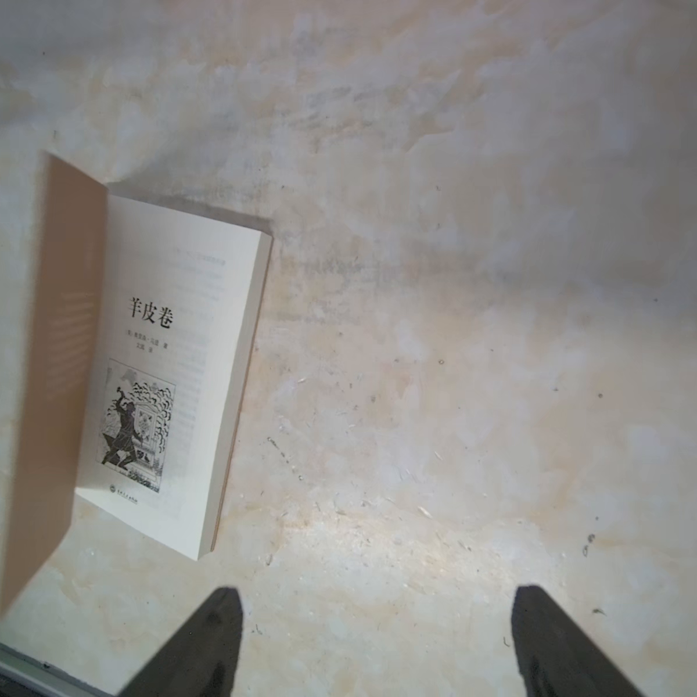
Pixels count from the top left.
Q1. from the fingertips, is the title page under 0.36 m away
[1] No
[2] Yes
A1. 2

